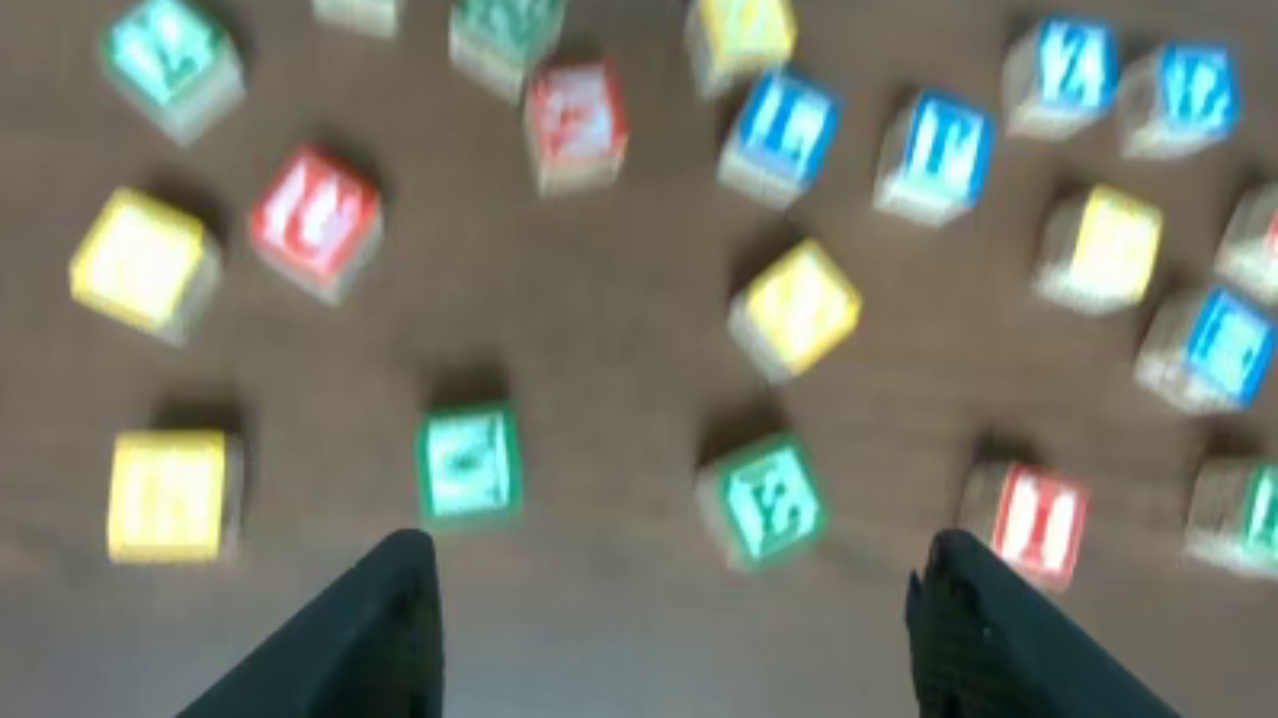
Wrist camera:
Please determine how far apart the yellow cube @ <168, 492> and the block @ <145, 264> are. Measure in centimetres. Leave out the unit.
6.8
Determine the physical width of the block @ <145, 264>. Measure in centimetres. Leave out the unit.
3.9
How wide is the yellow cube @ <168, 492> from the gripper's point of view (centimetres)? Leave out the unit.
3.3
